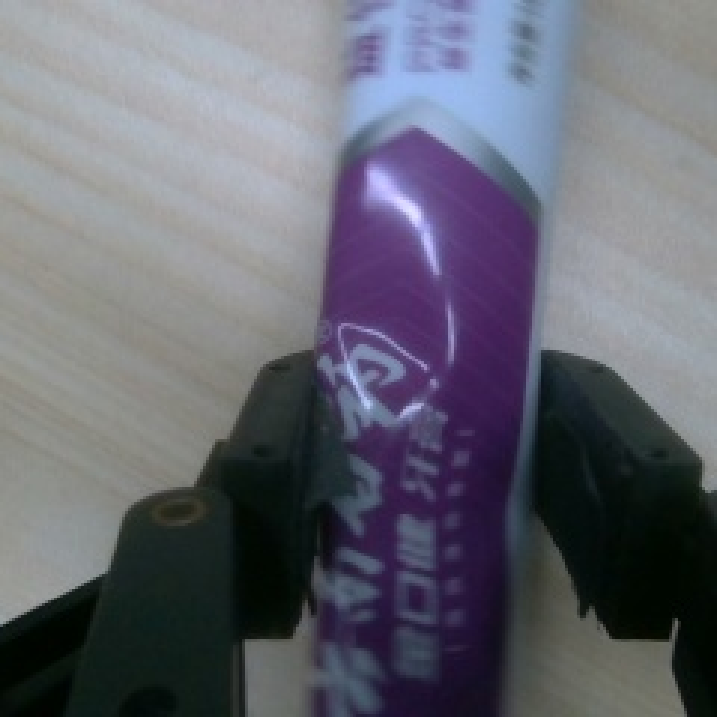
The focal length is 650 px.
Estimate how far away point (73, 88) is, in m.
0.12
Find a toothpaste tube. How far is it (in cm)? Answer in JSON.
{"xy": [455, 79], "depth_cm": 8.2}
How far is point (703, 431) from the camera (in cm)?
11.7
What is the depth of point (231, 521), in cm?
6.7
